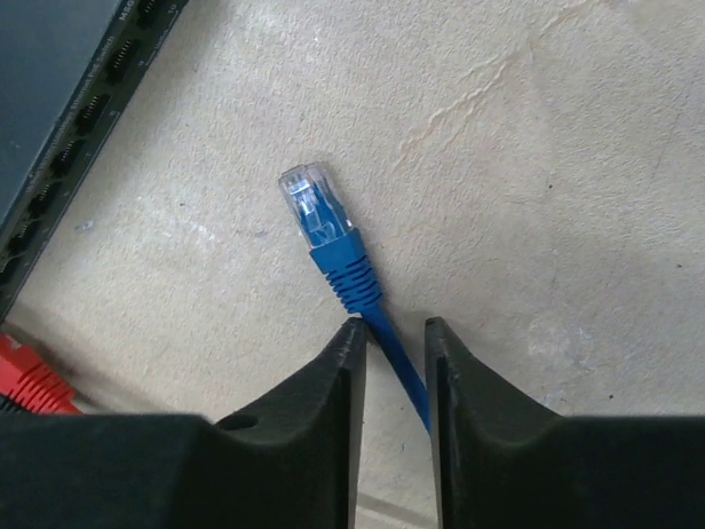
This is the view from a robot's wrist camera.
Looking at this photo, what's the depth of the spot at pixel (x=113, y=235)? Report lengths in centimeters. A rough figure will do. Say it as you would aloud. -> Sixteen centimetres
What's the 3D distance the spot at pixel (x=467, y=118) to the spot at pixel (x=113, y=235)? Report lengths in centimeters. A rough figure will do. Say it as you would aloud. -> Eleven centimetres
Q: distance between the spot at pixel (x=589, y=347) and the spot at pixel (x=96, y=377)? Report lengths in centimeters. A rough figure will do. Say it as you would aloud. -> Sixteen centimetres
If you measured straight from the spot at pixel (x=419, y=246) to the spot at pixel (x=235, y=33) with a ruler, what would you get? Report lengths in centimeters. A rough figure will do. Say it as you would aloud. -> Seven centimetres
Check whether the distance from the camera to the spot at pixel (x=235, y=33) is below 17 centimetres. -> Yes
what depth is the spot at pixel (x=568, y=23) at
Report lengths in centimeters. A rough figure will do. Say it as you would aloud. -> Twelve centimetres
